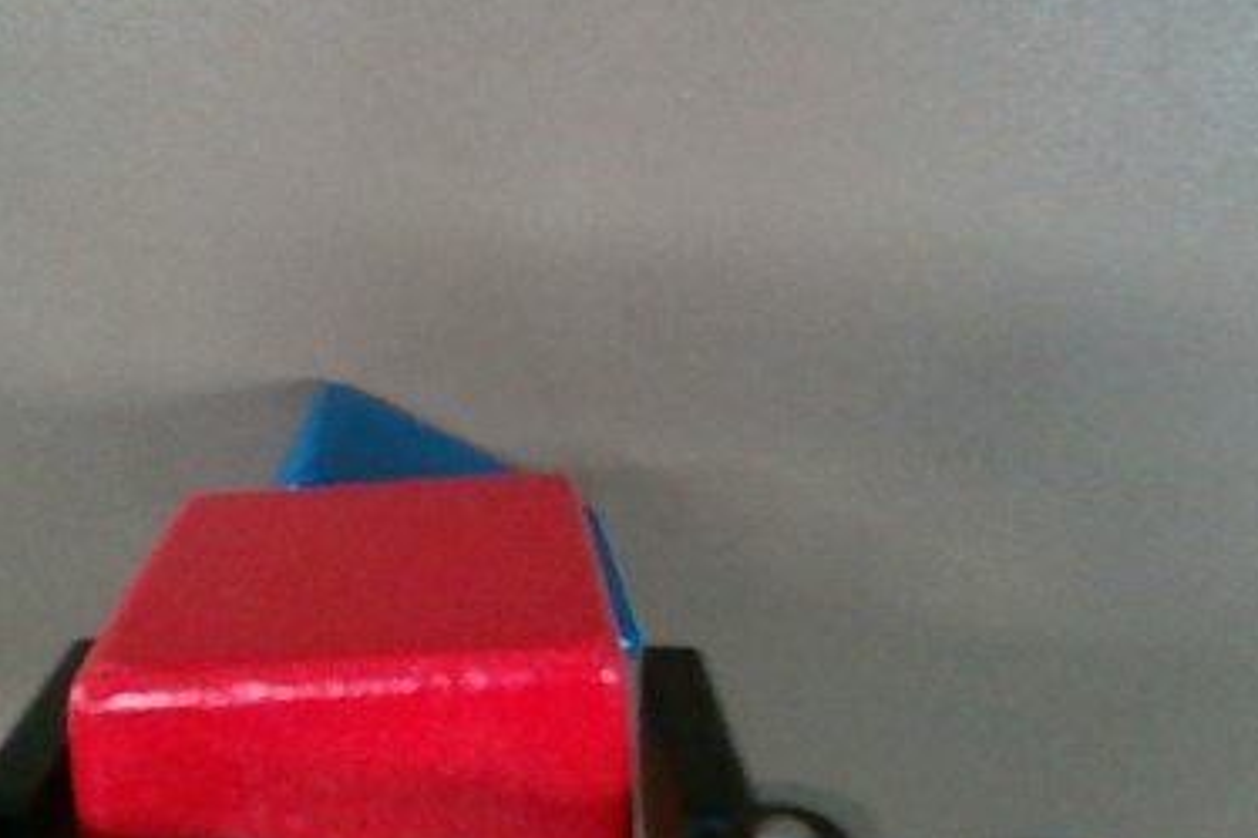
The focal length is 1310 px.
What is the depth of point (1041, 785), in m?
0.223
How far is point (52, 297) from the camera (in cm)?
20.5
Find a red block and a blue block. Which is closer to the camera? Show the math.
Red block: at (351, 705), depth ≈ 12.1 cm
Blue block: at (358, 435), depth ≈ 20.2 cm
Depths: 12.1 < 20.2
Answer: red block
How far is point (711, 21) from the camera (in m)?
0.203
